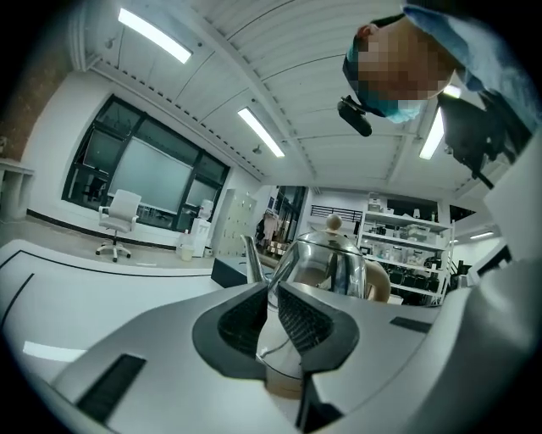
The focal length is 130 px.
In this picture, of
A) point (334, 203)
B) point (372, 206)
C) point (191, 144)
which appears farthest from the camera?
point (334, 203)

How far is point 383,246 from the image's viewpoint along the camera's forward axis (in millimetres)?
1933

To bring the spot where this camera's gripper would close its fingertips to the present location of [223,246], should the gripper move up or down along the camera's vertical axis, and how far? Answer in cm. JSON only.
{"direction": "down", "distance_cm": 62.3}

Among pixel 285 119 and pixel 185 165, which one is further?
pixel 185 165

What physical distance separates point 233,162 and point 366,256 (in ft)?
12.887

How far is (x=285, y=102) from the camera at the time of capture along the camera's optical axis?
4.941 ft

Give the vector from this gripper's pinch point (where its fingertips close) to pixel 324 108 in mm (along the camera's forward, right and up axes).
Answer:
(1327, 736, 1641)

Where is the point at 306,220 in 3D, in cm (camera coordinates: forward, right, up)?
(716.2, 187.9, -12.7)

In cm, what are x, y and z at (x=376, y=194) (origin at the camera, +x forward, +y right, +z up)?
(224.2, 217.1, 50.8)

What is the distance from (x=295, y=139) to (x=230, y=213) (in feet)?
7.100

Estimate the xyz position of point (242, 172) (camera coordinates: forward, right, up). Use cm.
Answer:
(370.5, -93.2, 140.6)

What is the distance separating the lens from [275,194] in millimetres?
5243

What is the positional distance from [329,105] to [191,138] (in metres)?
2.962

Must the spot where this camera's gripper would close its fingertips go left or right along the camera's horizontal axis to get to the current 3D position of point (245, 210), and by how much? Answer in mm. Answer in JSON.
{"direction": "left", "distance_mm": 769}

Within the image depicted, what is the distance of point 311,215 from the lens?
7.143 m

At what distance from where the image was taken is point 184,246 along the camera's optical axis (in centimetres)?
211.2

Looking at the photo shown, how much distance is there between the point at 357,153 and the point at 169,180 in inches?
159.73

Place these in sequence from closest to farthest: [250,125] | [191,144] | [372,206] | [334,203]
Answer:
[250,125], [372,206], [191,144], [334,203]

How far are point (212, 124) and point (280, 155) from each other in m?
1.713

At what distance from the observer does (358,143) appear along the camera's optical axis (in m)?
1.821

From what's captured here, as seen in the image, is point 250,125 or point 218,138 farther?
point 218,138

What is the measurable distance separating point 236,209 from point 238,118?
81.07 inches

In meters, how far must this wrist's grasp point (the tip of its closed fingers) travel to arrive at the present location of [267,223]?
4.482

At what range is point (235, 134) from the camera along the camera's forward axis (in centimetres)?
254.2

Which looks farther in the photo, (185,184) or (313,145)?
(185,184)

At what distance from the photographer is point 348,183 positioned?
287.9cm

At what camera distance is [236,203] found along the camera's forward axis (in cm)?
314.4
